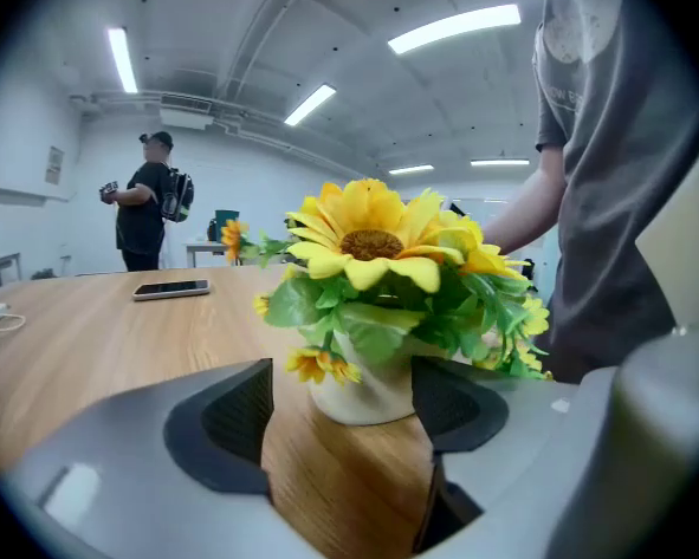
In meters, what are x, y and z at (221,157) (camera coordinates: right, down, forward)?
(-2.619, -2.504, 2.716)

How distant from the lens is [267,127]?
2840mm

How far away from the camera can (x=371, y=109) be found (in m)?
2.939

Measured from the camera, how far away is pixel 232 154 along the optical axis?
2.834 meters

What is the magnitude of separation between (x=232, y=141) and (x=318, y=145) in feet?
6.690

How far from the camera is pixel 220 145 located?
2615 mm

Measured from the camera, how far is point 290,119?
2335mm

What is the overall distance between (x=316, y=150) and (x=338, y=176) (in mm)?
1165

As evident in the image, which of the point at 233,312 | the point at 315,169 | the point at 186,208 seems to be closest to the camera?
the point at 233,312

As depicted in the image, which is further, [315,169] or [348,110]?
[315,169]

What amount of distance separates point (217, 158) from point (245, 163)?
0.617 meters

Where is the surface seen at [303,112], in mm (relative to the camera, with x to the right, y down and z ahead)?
(-720, -2672, 2145)

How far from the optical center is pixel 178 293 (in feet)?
0.873

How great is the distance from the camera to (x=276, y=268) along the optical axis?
0.611 m

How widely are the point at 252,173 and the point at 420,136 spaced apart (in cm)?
422.2

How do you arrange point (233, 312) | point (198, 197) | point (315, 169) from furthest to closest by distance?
point (315, 169), point (198, 197), point (233, 312)

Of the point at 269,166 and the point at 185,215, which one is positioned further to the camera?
the point at 269,166

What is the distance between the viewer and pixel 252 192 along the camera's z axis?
3373mm

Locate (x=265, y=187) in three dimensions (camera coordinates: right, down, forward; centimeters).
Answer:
(-191.1, -210.7, 354.0)

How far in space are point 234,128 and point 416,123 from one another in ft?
13.006

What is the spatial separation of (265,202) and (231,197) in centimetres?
77.5

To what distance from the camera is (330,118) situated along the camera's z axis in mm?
3333

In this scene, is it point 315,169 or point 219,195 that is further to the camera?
point 315,169
